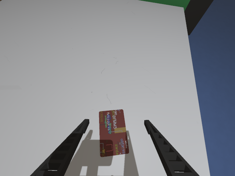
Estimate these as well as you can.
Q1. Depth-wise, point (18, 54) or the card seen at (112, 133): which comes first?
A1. The card seen at (112, 133)

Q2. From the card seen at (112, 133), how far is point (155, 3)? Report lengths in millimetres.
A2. 584 mm

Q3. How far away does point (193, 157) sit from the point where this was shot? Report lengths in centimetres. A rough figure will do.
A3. 21 cm

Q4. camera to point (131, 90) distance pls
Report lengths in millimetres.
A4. 270 mm

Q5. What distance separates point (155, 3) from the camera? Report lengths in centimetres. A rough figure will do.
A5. 50 cm

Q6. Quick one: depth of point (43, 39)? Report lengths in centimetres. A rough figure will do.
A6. 35 cm

